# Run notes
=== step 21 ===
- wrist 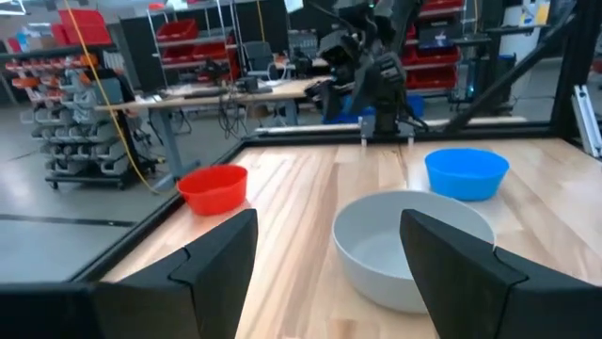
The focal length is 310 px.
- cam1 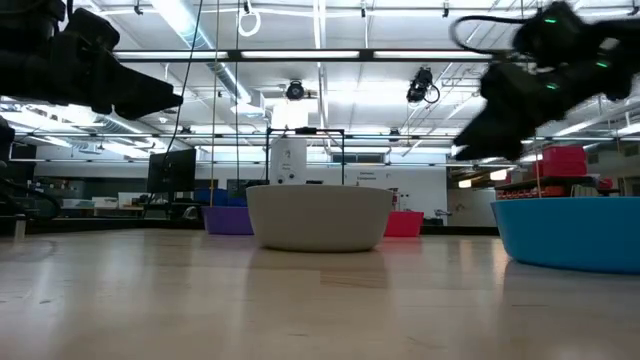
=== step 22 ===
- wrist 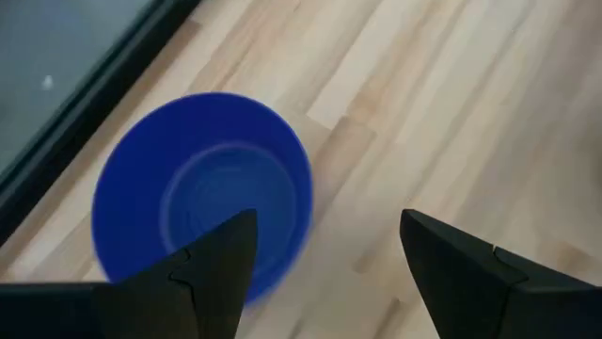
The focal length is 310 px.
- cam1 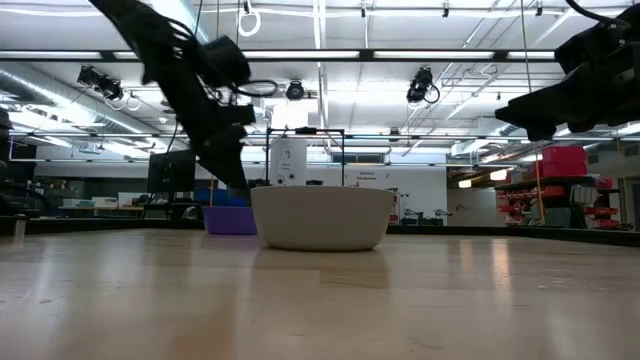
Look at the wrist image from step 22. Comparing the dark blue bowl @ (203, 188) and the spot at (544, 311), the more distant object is the dark blue bowl @ (203, 188).
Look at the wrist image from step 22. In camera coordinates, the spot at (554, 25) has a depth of 0.20 metres.
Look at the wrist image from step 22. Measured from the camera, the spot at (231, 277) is 0.08 metres away.
